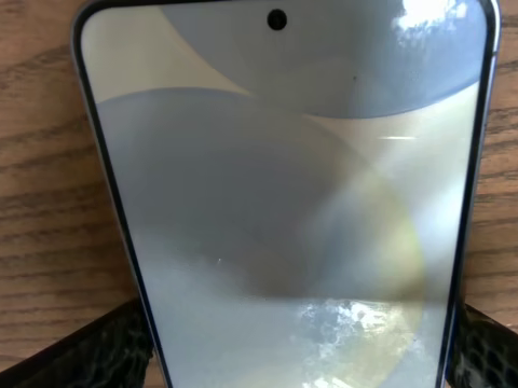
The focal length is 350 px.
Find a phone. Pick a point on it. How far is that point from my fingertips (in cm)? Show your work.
Where the fingertips would meet: at (298, 318), depth ≈ 9.5 cm
Phone: at (287, 111), depth ≈ 6.5 cm
Ahead = object depth − fingertip depth = 6.5 − 9.5 = -3.0 cm
Right of the fingertips ≈ -0.2 cm
Down from the fingertips ≈ -4.9 cm
Total distance = √(ahead² + right² + down²) = √((-3.0)² + (-0.2)² + (-4.9)²) = 5.7 cm
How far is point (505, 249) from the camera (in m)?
0.087
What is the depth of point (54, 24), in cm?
6.9
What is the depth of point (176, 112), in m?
0.065
